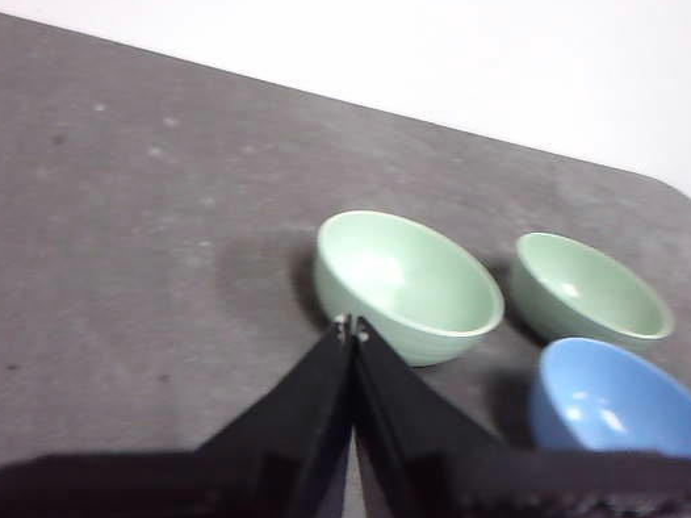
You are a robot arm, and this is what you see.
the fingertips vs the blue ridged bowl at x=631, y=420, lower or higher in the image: higher
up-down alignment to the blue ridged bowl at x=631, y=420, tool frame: down by 0.213 m
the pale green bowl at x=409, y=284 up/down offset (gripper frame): down by 0.143 m
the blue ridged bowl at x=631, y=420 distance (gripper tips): 0.374 m
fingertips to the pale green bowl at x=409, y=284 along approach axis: 0.306 m
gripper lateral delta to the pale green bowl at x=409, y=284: right by 0.046 m
